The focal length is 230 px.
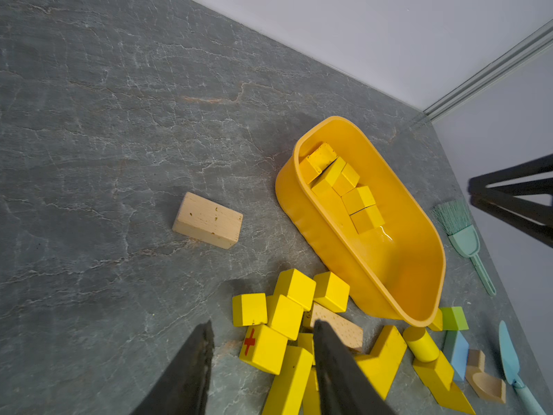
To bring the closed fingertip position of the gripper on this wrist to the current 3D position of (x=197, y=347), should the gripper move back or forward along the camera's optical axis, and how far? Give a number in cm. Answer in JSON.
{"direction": "back", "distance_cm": 1.9}

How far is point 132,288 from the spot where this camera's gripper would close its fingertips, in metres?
0.15

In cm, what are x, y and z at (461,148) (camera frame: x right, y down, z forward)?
(49.5, -14.8, 67.0)

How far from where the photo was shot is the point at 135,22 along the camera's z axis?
0.926 feet

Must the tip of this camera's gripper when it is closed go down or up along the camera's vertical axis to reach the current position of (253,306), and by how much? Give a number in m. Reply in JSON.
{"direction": "down", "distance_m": 0.035}

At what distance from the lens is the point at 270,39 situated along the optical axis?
43.3cm

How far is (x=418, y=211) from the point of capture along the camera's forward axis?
344 mm

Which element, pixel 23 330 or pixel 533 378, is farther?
pixel 533 378

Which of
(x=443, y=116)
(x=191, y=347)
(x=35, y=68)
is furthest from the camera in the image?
(x=443, y=116)

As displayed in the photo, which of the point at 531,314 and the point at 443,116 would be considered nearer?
the point at 531,314

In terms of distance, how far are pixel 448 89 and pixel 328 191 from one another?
0.60 m

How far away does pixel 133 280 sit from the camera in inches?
7.48

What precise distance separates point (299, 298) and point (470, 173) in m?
0.65

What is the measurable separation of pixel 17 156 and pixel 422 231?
46.1cm

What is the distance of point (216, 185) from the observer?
0.26m

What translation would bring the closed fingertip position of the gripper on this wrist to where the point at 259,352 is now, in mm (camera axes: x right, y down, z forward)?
(-8, 66, 103)

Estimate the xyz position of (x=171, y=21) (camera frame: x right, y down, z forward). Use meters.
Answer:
(-0.149, -0.247, 0.316)

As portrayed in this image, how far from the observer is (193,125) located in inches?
10.83

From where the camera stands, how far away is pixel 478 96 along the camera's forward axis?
67.1cm

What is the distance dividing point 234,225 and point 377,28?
1.665 feet

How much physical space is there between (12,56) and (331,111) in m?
0.44

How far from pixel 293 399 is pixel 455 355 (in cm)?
29.4

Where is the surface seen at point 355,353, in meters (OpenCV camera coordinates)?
(0.089, 0.156, 0.278)

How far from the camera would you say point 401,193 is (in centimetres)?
34.6

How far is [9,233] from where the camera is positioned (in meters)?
0.16

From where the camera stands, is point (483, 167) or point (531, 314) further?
point (483, 167)

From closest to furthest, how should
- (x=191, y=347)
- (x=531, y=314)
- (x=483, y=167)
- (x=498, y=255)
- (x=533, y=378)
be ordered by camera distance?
1. (x=191, y=347)
2. (x=533, y=378)
3. (x=531, y=314)
4. (x=498, y=255)
5. (x=483, y=167)
